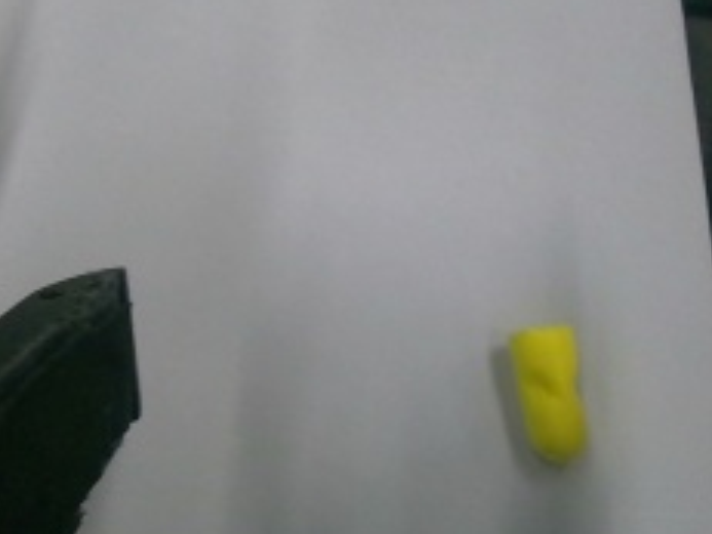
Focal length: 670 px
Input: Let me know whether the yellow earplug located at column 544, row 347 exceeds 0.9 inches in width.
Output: no
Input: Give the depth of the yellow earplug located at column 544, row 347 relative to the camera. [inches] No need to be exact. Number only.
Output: 5
